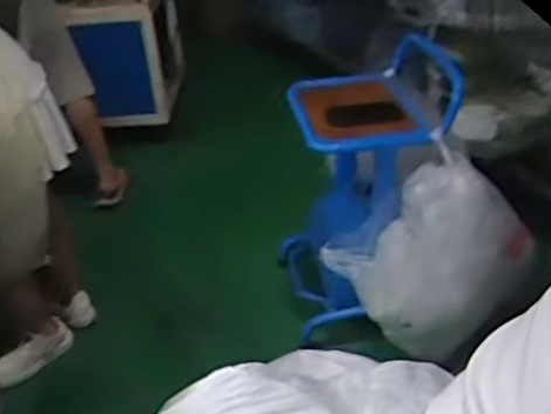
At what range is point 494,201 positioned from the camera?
4.814ft

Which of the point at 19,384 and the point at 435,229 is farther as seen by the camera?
the point at 19,384

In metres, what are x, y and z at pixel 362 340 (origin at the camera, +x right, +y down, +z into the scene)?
(0.217, 0.333, 1.765)

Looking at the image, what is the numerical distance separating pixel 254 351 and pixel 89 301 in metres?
0.535

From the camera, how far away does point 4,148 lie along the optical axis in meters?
1.445

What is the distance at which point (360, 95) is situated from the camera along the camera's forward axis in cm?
196.1

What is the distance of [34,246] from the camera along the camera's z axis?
62.81 inches

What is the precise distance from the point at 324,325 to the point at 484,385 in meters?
1.454

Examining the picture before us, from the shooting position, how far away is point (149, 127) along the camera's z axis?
273.1 centimetres

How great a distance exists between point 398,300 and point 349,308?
0.317 metres

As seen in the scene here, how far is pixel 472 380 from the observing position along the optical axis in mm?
312

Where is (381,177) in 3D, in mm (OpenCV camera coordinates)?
(239, -68, 1605)

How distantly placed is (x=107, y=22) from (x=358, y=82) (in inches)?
44.88

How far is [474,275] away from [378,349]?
0.403m

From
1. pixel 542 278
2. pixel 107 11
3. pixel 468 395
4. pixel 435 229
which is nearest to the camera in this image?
pixel 468 395

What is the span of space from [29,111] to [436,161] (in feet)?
2.899

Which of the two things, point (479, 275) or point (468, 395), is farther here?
point (479, 275)

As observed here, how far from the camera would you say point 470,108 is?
2.227 m

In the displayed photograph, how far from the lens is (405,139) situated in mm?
1589

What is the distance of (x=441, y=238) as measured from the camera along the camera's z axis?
4.589ft

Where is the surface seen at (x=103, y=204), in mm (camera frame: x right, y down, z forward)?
(-592, -10, 2415)

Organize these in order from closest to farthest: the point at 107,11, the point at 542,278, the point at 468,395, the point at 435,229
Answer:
the point at 468,395 → the point at 435,229 → the point at 542,278 → the point at 107,11

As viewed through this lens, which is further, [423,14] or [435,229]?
[423,14]
